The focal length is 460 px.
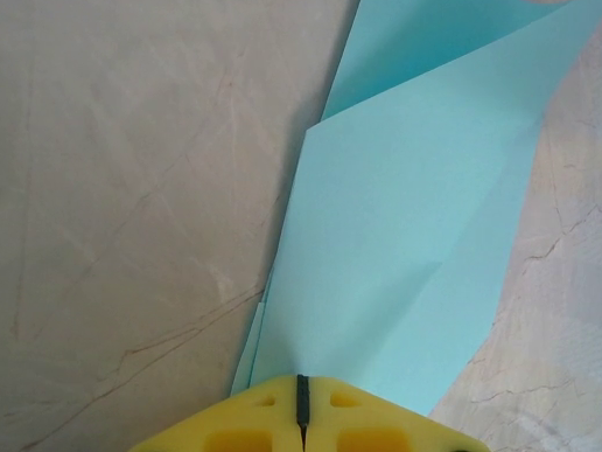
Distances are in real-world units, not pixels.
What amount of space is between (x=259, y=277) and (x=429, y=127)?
5.4 cm

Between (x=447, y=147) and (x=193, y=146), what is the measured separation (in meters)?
0.07

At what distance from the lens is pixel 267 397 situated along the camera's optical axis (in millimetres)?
80

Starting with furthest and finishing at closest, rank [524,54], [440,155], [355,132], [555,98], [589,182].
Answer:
[589,182]
[555,98]
[524,54]
[440,155]
[355,132]

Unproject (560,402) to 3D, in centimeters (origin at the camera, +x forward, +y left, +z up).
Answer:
(21.4, -12.3, -8.3)

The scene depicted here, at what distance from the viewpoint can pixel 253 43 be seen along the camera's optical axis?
7.6cm

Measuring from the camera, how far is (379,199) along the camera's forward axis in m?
0.10

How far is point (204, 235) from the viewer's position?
7.5 centimetres

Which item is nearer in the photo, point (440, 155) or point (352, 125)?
point (352, 125)

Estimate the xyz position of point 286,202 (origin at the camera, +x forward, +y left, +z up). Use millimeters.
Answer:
(86, 3, 4)

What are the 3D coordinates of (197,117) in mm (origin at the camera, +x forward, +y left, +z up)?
(71, 16, 17)

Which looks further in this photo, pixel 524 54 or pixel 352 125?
pixel 524 54

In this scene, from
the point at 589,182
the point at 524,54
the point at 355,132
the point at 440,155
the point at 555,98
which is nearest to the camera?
the point at 355,132

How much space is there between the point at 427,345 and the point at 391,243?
0.123 feet

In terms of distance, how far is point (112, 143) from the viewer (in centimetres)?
6.4

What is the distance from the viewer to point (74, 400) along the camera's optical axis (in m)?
0.07

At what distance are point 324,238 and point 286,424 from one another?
0.04m

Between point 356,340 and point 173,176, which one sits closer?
point 173,176

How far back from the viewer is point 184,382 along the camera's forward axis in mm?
77

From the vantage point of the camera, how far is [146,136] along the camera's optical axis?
0.07 meters

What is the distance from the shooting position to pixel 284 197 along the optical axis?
3.35 inches

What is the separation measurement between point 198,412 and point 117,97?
0.05 m

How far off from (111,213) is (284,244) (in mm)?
32
